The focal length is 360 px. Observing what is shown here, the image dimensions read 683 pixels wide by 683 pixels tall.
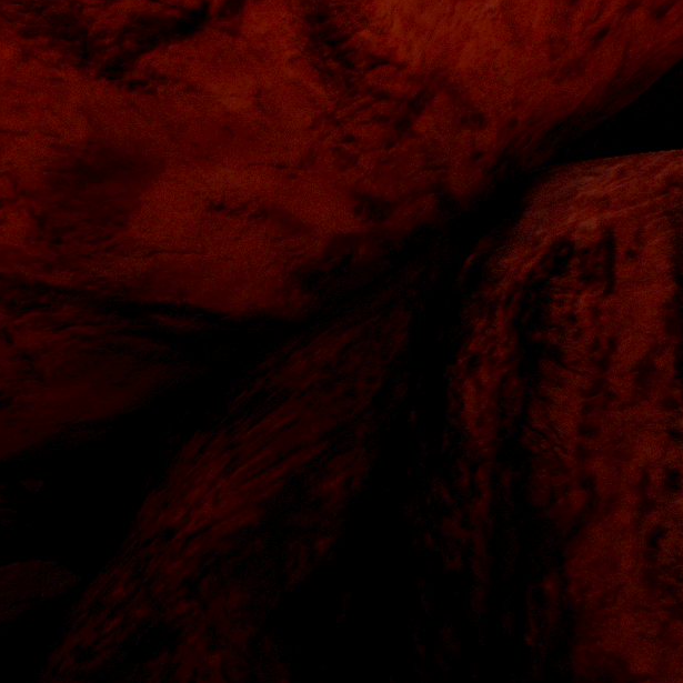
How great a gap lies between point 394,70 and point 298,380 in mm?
1982

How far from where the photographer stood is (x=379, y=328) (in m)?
2.61

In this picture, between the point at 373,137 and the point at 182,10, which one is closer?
the point at 182,10

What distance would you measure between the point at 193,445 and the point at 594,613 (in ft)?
8.28

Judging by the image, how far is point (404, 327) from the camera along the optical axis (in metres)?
2.51

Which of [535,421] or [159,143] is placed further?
[159,143]

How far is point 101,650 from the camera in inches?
79.3

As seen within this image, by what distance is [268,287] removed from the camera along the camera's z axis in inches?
104

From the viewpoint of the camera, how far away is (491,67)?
7.10 ft

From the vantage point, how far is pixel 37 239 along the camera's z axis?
1.91 metres

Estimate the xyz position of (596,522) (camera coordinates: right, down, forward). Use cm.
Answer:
(81, 58, 114)

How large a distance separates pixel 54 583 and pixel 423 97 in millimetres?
10687

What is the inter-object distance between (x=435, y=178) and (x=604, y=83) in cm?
156

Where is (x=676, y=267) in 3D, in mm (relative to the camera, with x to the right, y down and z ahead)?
(1475, -327, 1588)

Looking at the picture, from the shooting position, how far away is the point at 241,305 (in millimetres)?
2645

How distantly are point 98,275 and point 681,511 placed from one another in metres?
2.96

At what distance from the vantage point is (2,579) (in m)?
6.96

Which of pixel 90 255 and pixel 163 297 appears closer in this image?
pixel 90 255

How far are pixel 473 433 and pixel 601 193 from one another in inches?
78.7

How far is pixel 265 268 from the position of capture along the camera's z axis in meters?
2.55

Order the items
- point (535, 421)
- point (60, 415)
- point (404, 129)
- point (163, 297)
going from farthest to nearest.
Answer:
1. point (60, 415)
2. point (163, 297)
3. point (404, 129)
4. point (535, 421)

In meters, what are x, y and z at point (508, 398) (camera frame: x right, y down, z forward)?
(0.76, 0.26, 1.64)

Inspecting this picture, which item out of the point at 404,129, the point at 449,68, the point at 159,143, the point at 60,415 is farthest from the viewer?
the point at 60,415
